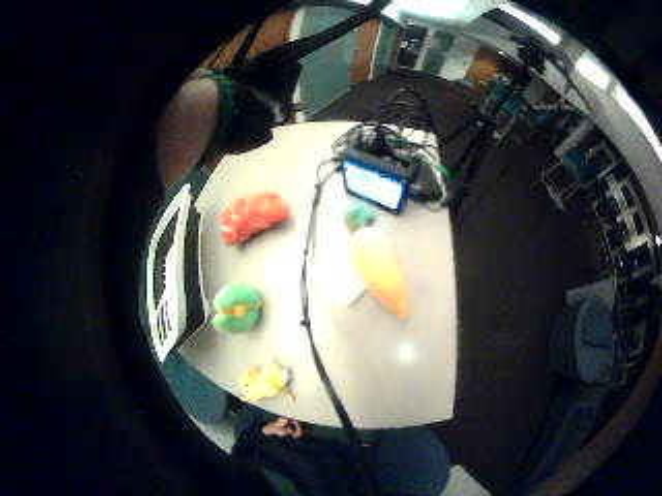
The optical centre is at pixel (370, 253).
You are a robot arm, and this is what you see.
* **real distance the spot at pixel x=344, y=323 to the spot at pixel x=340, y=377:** 10.3 cm
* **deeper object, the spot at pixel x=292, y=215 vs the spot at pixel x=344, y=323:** the spot at pixel x=292, y=215
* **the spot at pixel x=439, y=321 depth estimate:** 26.4 cm
